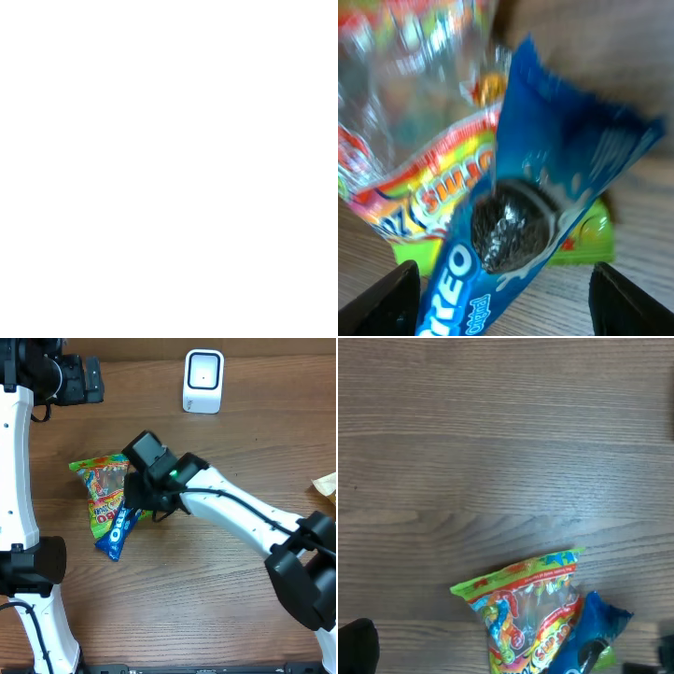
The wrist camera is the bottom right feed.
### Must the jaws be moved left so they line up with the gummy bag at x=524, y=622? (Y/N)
Y.

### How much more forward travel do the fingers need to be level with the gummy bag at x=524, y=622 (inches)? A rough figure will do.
Approx. 7 in.

